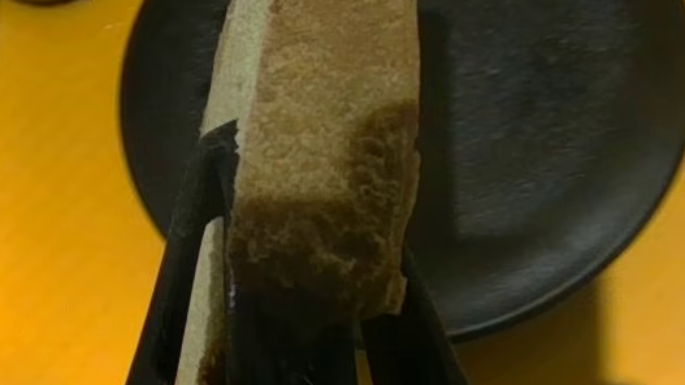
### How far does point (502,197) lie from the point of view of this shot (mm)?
298 millimeters

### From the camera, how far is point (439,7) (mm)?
327 millimeters

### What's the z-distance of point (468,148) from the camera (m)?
0.306 meters

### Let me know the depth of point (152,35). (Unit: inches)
12.9 inches

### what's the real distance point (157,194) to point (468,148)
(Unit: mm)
113 millimeters

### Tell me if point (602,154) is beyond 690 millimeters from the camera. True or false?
false

